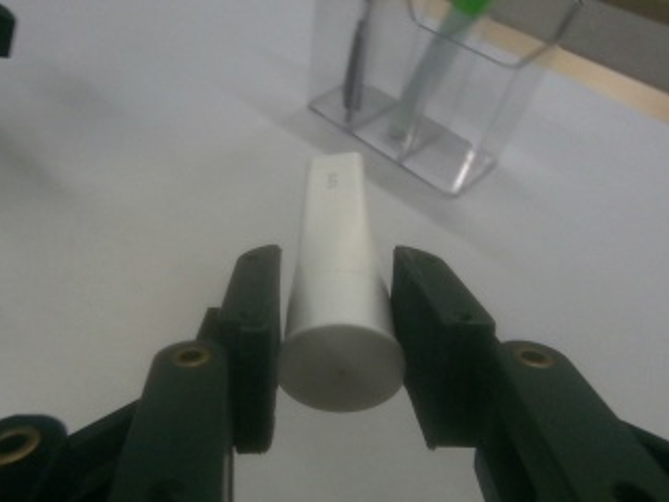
farther object (the spot at pixel (42, 358) | the spot at pixel (164, 109)):
spot at pixel (164, 109)
farther object (the spot at pixel (348, 379) | the spot at pixel (260, 120)):
spot at pixel (260, 120)
farther object (the spot at pixel (212, 222) | the spot at pixel (32, 381)):
spot at pixel (212, 222)
depth to the spot at pixel (13, 350) (inches):
7
the spot at pixel (348, 379) distance from the spot at pixel (212, 222) (inches):
7
